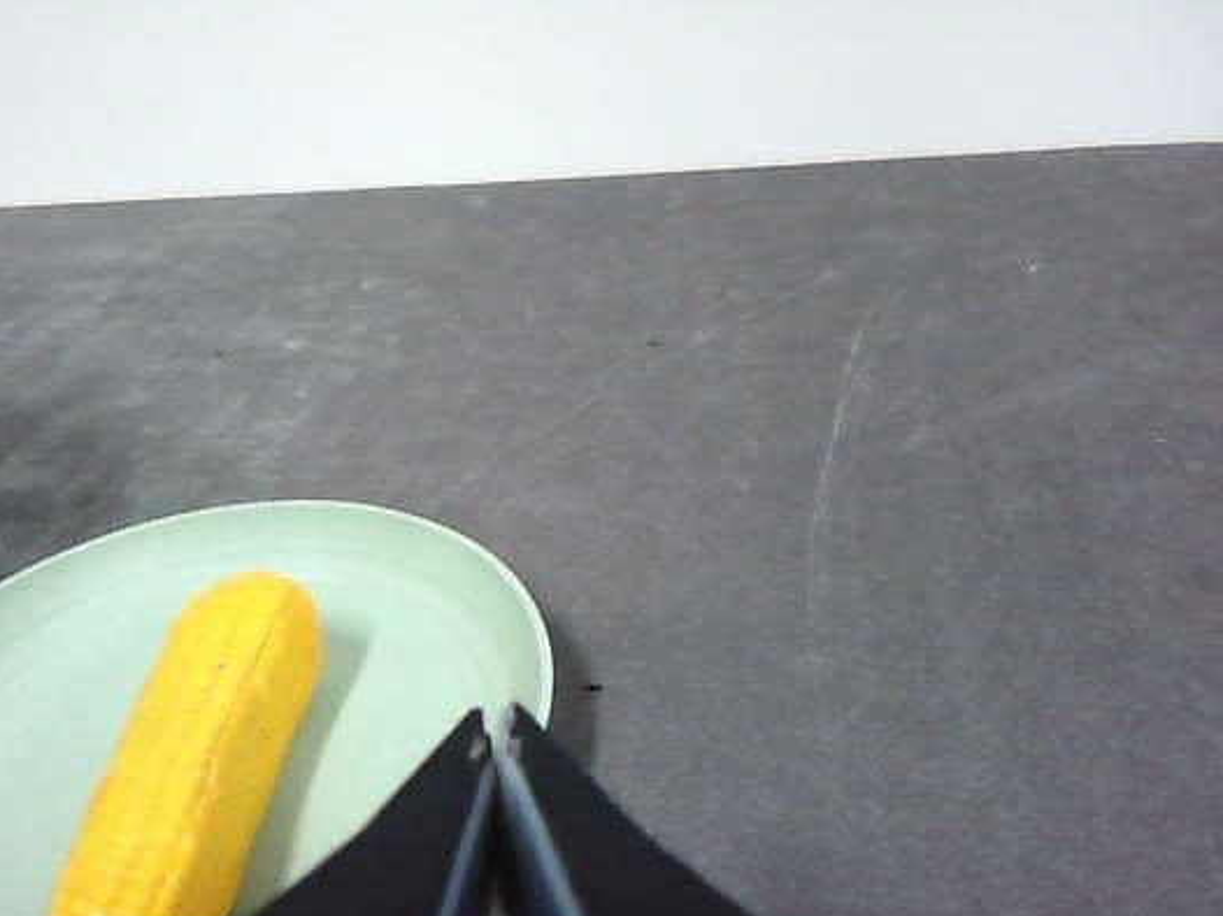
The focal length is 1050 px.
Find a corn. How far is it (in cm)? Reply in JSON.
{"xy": [156, 861], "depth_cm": 22.9}
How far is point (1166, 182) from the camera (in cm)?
62.2
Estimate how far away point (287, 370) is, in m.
0.530
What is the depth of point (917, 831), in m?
0.259
